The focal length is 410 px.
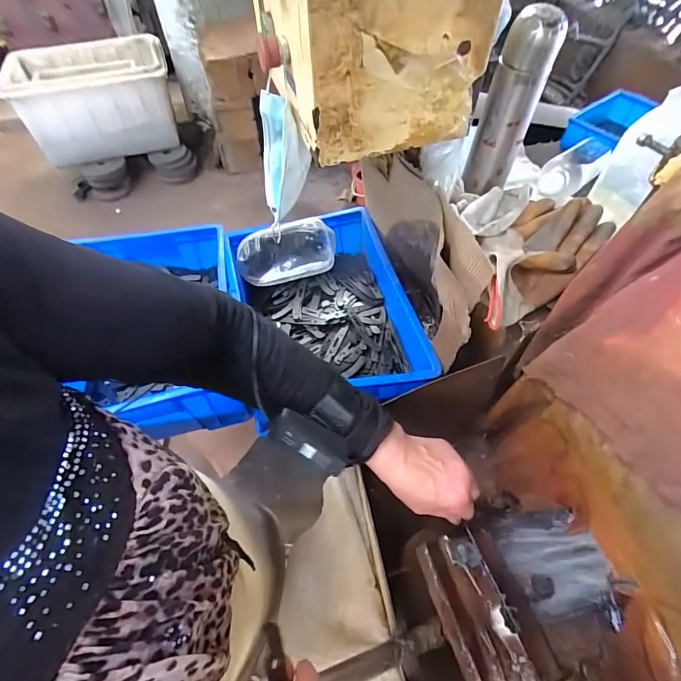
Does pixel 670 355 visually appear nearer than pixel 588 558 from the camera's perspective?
Yes

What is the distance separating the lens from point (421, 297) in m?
0.80

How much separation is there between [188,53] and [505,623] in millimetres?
2487

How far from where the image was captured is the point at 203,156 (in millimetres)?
2266

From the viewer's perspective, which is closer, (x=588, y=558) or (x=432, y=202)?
(x=588, y=558)

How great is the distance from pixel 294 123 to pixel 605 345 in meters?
0.44

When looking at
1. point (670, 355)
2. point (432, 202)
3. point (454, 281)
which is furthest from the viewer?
point (432, 202)

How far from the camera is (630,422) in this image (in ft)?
1.21

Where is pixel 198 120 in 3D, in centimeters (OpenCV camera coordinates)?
(-76.6, -118.3, 218.4)

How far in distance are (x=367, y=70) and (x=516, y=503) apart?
22.37 inches

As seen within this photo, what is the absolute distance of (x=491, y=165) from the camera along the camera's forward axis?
1.947 ft

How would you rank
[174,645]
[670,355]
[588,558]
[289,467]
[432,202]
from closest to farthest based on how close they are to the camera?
1. [174,645]
2. [670,355]
3. [588,558]
4. [432,202]
5. [289,467]

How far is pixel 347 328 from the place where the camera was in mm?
765

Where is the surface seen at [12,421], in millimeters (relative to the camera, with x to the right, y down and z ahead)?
(-148, 37, 183)

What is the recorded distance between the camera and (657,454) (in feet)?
1.16

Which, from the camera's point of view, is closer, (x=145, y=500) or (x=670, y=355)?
(x=145, y=500)

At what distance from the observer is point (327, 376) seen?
1.284 feet

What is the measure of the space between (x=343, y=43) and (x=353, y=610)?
0.62 meters

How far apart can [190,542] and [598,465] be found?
0.39 meters

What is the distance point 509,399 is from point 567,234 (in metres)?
0.23

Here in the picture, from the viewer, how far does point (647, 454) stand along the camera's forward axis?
360 millimetres

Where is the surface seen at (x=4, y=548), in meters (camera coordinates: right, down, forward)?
(-0.145, 0.090, 0.175)

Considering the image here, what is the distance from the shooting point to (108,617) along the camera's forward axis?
0.19m
